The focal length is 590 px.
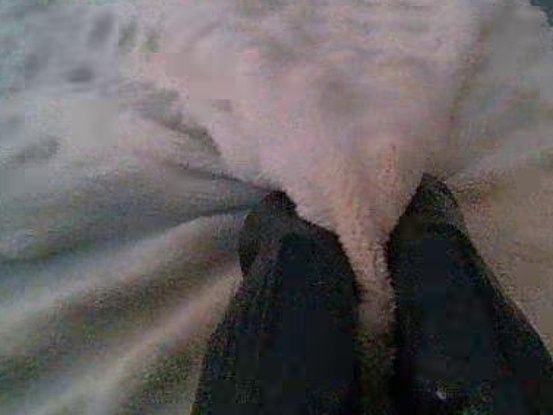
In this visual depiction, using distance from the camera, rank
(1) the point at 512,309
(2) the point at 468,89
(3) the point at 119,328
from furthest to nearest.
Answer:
1. (2) the point at 468,89
2. (3) the point at 119,328
3. (1) the point at 512,309

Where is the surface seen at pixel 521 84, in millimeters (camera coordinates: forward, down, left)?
(131, -28, -56)

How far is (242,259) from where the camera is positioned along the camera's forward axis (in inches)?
3.27

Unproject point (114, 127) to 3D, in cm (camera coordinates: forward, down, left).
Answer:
(11.4, -1.5, 3.1)

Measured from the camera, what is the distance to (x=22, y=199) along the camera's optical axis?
4.14 inches

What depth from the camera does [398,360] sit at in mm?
65

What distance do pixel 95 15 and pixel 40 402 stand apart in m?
0.12

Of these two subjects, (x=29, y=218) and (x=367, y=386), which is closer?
(x=367, y=386)

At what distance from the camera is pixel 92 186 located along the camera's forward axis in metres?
0.11

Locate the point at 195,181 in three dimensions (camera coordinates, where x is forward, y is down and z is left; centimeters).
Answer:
(10.5, -0.5, 1.4)

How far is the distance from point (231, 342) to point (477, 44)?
10.2 centimetres

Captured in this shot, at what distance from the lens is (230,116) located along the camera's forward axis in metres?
0.10

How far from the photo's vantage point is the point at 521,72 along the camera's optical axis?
13.4cm

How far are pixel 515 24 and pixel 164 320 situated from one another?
11.7cm

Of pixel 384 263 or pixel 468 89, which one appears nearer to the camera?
pixel 384 263

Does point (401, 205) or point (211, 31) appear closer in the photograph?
point (401, 205)

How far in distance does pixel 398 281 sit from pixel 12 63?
0.14 m

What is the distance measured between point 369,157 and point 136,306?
0.148ft

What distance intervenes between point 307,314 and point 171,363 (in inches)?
1.32

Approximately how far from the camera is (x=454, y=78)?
0.387 feet

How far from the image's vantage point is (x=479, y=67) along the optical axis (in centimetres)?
12.9

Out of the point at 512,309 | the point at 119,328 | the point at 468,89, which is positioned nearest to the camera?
the point at 512,309

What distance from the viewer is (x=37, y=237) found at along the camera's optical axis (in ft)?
0.34
